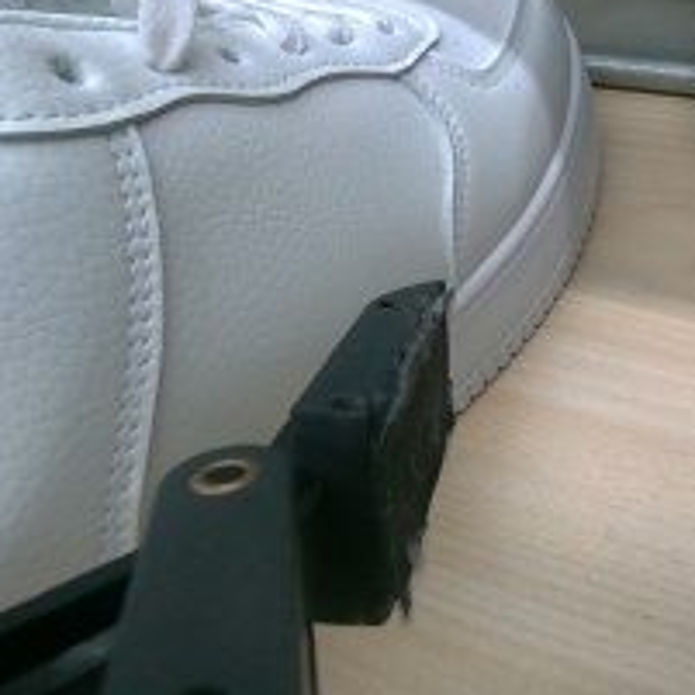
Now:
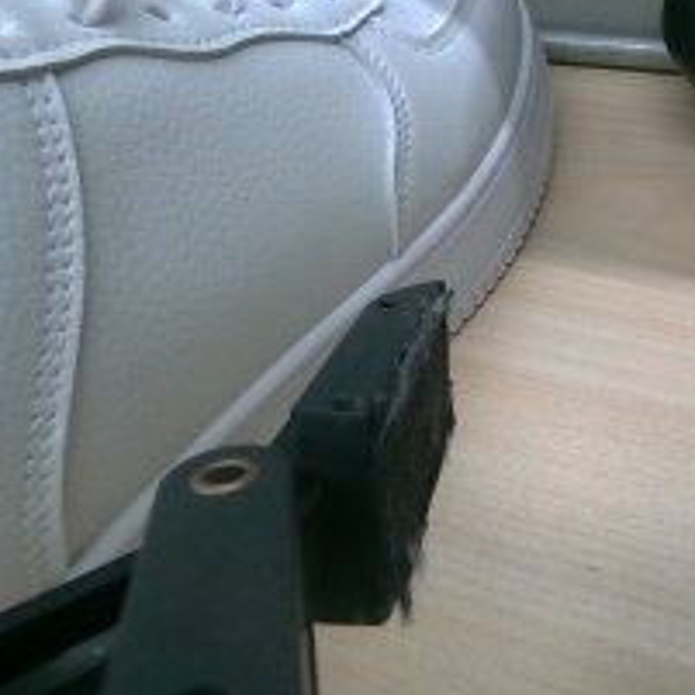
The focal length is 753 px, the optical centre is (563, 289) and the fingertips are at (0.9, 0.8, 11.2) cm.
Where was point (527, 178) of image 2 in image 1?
[576, 211]
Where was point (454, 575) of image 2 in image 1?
[477, 609]
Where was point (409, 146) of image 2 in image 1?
[466, 184]
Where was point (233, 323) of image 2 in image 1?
[298, 367]
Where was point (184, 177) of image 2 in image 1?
[255, 224]
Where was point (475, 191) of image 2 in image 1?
[527, 226]
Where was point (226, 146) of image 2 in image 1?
[294, 191]
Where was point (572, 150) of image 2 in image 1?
[617, 179]
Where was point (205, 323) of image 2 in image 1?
[272, 369]
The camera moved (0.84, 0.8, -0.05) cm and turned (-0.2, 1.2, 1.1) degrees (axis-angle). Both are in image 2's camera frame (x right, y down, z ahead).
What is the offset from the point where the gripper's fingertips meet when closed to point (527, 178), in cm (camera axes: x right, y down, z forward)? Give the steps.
Same point in image 1: (576, 211)
Lens distortion: small
Without the rotation = (576, 211) rotated by (0.2, -1.2, -1.1) degrees = (559, 208)
Shift in x = 559 - 527 = 32 px
Pixels from centre = 559 - 563 = -4 px
Depth = (focal length * move right - pixels from centre * move ahead) / shift = (753 * 0.84 - (-4) * (-0.05)) / 32 = (632.52 - 0.2) / 32 = 632.32 / 32 = 19.8 cm
Right of the camera = (x - centre x) * depth / focal length = (527 - 563) * 19.8 / 753 = -0.9 cm
Down from the camera = (y - centre y) * depth / focal length = (178 - 289) * 19.8 / 753 = -2.9 cm
Offset = (right, down, depth) - fingertips = (-0.9, -2.9, 19.8) - (0.9, 0.8, 11.2) = (-1.8, -3.7, 8.6) cm
If I closed now, would that point be between the fingertips? no
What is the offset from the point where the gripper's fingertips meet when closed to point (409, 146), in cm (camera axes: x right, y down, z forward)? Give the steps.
Same point in image 1: (466, 184)
Lens distortion: small
Without the rotation = (466, 184) rotated by (0.2, -1.2, -1.1) degrees = (448, 183)
Shift in x = 448 - 409 = 39 px
Pixels from centre = 448 - 563 = -115 px
Depth = (focal length * move right - pixels from centre * move ahead) / shift = (753 * 0.84 - (-115) * (-0.05)) / 39 = (632.52 - 5.75) / 39 = 626.77 / 39 = 16.1 cm
Right of the camera = (x - centre x) * depth / focal length = (409 - 563) * 16.1 / 753 = -3.3 cm
Down from the camera = (y - centre y) * depth / focal length = (146 - 289) * 16.1 / 753 = -3.1 cm
Offset = (right, down, depth) - fingertips = (-3.3, -3.1, 16.1) - (0.9, 0.8, 11.2) = (-4.2, -3.9, 4.9) cm
If I closed now, would that point be between the fingertips? no
